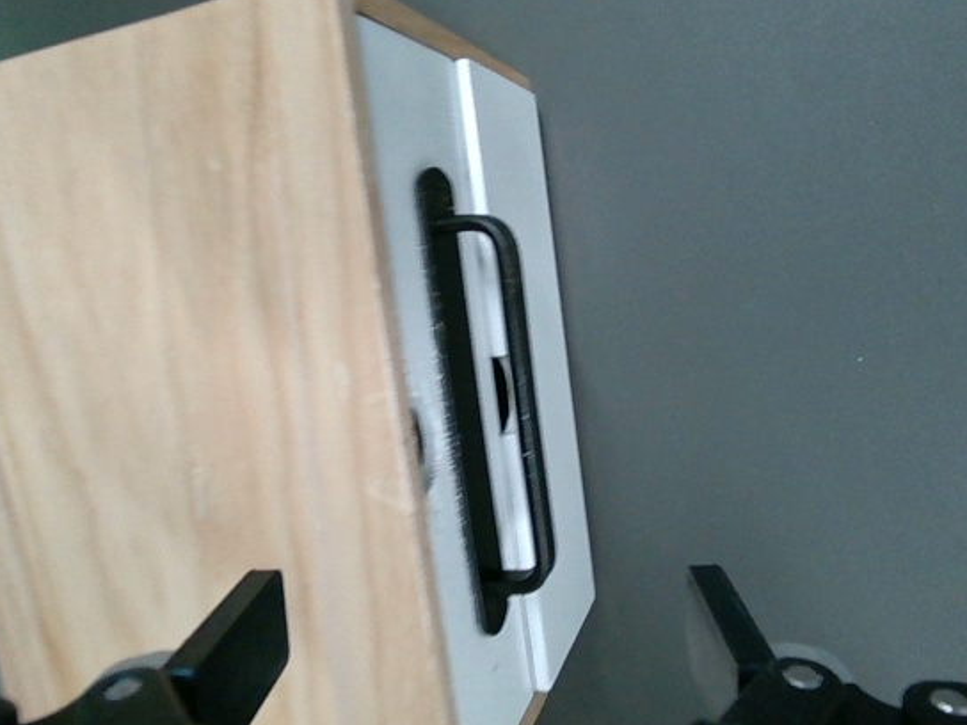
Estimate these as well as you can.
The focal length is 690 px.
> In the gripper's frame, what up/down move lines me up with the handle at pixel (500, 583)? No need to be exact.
5 centimetres down
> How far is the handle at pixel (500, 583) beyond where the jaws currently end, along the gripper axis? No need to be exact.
14 centimetres
